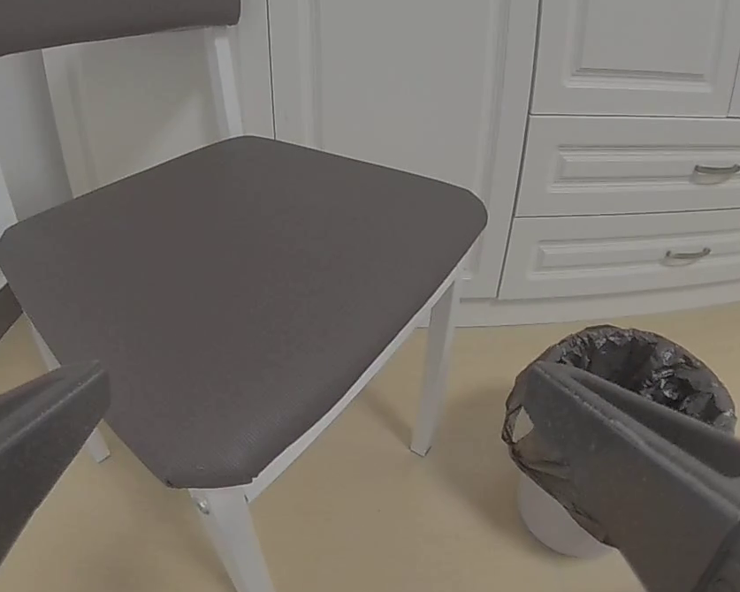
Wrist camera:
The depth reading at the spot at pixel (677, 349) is 55.6 centimetres.
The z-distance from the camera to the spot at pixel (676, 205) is 77.9 centimetres.
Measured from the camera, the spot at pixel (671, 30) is 57.4 centimetres away.
